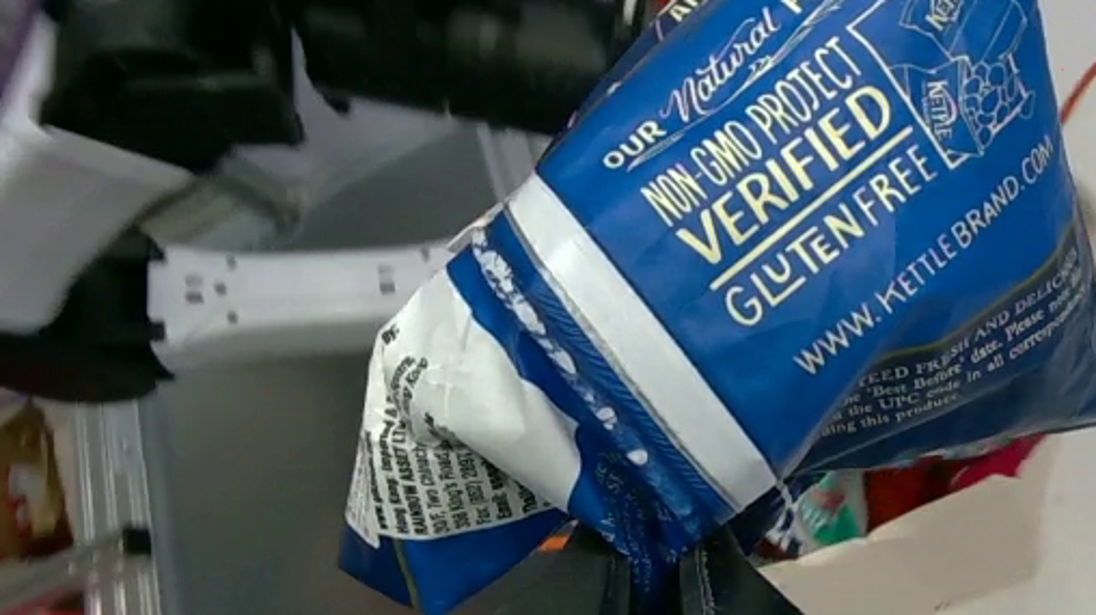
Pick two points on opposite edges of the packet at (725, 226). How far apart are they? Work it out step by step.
Actual size ≈ 9.5 cm
Edge pixels: (374, 348), (1057, 112)
Size in the image = sqrt((1057 - 374)^2 + (348 - 112)^2) = 723 px
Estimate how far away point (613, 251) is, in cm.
10.0
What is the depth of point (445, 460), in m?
0.119
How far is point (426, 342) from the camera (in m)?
0.109
